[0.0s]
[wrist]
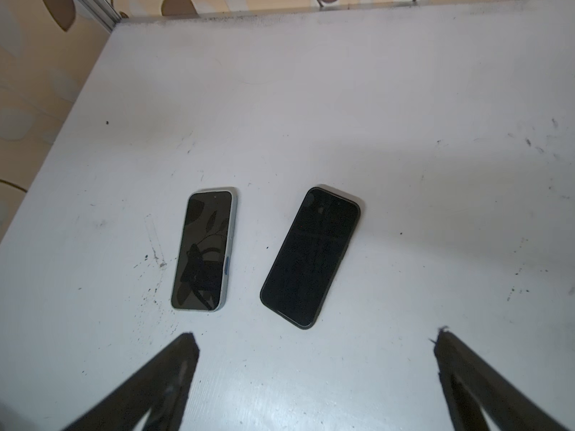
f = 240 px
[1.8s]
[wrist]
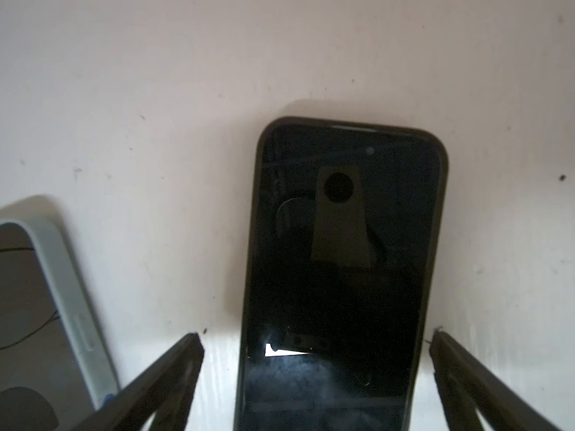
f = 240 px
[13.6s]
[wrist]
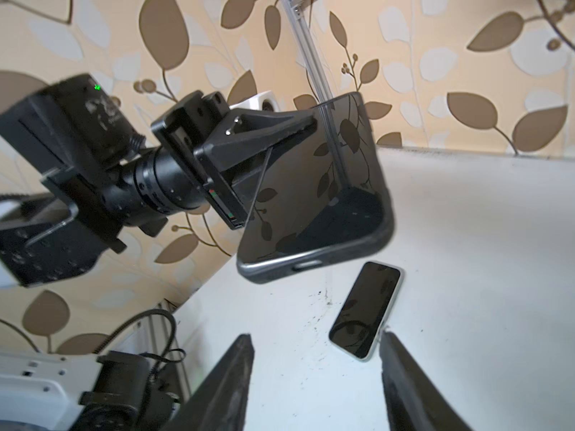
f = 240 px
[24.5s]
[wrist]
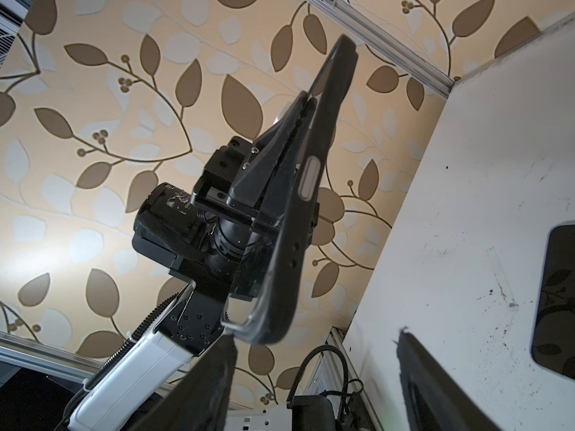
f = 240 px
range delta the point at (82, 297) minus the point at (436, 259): 8.9 inches
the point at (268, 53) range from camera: 24.6 inches
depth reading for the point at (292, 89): 25.1 inches
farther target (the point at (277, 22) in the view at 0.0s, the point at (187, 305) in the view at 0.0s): The point at (277, 22) in the view at 0.0s
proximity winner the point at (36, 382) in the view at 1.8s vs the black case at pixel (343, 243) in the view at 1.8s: The black case at pixel (343, 243) in the view at 1.8s
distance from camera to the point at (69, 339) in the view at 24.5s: 25.8 inches
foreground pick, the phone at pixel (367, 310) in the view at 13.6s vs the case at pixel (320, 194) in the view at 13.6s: The case
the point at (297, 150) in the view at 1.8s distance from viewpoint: 3.9 inches
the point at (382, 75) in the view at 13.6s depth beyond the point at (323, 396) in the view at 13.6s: 10.1 inches
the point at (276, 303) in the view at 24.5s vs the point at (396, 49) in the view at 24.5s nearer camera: The point at (276, 303) in the view at 24.5s
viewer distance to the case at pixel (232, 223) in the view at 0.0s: 13.4 inches
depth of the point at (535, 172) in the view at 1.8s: 3.4 inches
